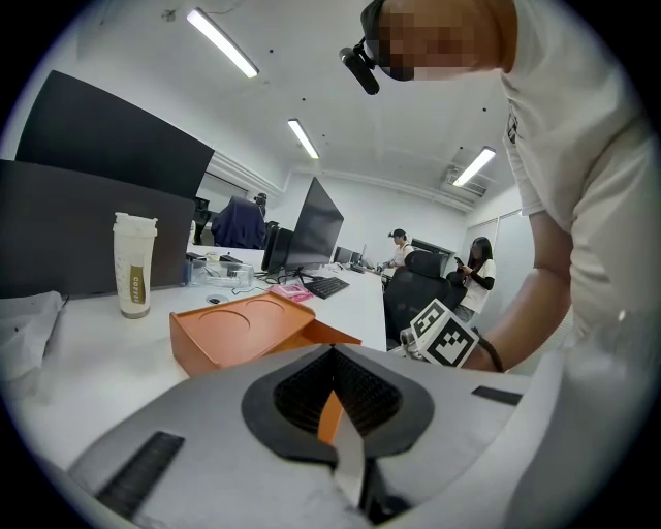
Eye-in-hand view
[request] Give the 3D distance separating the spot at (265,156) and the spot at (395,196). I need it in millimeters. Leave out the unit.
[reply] 3556
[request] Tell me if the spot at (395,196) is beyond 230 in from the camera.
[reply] no
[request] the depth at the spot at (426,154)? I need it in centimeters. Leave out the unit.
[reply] 276.4
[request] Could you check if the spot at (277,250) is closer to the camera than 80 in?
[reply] yes
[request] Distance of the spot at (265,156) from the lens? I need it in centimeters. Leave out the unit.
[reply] 346.8
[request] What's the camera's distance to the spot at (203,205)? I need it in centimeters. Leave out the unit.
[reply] 195.2
